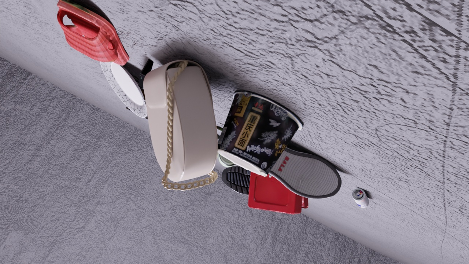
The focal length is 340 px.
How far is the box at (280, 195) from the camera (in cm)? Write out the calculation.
Edge pixels: (249, 189), (307, 198)
True size ≈ 17.3 cm
Size in the image = √((307 - 249)² + (198 - 189)²) = 59 px
Depth = focal length · true size / size in the image = 340 · 17.3 / 59 = 99.7 cm
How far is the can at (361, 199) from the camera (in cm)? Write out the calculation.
Edge pixels: (356, 188), (365, 207)
True size ≈ 5.7 cm
Size in the image = √((365 - 356)² + (207 - 188)²) = 21 px
Depth = focal length · true size / size in the image = 340 · 5.7 / 21 = 92.3 cm
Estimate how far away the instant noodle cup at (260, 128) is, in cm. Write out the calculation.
Edge pixels: (233, 94), (301, 128)
True size ≈ 13.7 cm
Size in the image = √((301 - 233)² + (128 - 94)²) = 76 px
Depth = focal length · true size / size in the image = 340 · 13.7 / 76 = 61.3 cm
